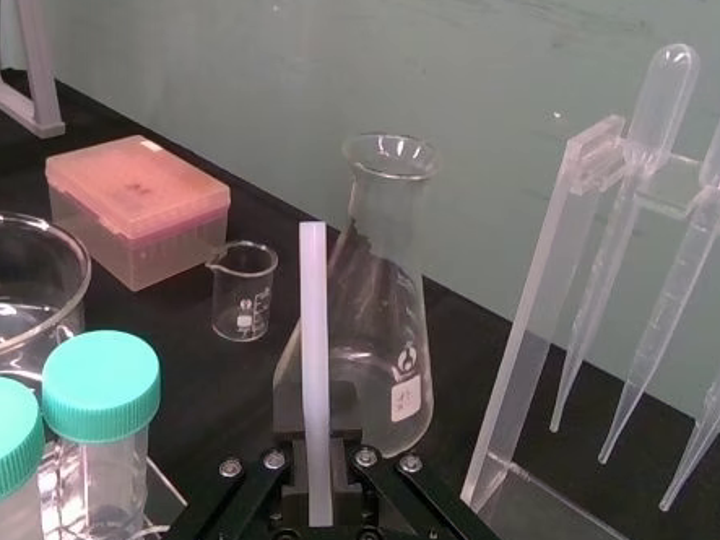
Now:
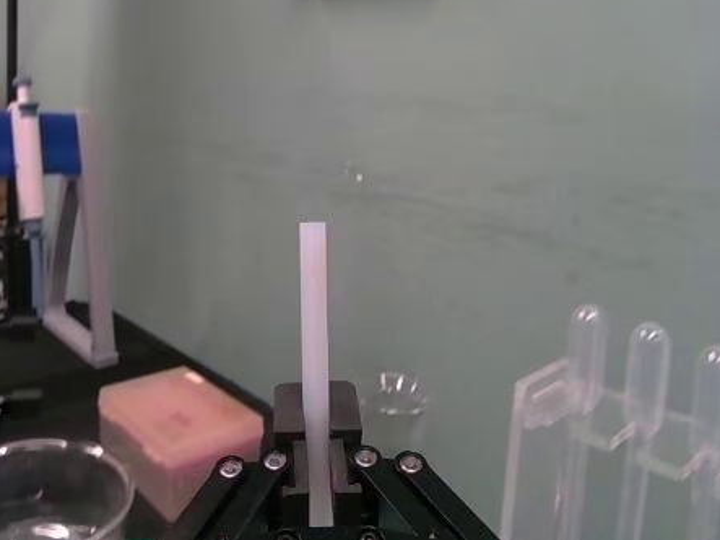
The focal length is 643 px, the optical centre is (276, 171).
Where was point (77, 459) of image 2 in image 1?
[18, 234]
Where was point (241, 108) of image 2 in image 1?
out of view
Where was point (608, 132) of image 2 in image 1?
out of view
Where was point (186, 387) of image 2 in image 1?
[142, 156]
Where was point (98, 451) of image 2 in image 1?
[43, 225]
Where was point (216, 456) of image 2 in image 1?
[180, 226]
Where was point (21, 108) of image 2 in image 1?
out of view
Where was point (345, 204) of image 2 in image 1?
out of view
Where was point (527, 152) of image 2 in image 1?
out of view
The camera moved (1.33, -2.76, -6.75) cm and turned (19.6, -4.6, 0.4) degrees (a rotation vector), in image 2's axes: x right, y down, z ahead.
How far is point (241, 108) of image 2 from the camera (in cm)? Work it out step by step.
In image 1: out of view, so can't triangulate
Depth ≈ 107.8 cm
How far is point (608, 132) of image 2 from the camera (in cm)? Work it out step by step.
In image 1: out of view, so can't triangulate
Depth ≈ 62.3 cm
